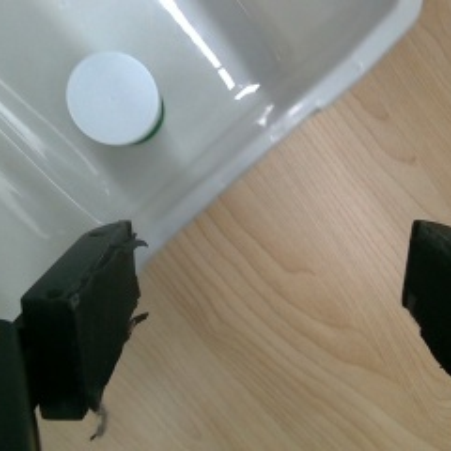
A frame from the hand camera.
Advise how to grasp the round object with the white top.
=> Grip it gently by its sides.
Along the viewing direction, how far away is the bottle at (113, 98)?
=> ~180 millimeters
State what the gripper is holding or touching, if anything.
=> The gripper is open and has nothing between its fingers.
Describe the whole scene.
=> A pale, shiny plastic tray or bin sits on a light wood-grain surface, with a small round white-topped object inside it. Two dark gripper fingers reach in from the left and right edges, and the left one has frayed edges.
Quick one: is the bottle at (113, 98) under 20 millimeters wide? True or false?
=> false
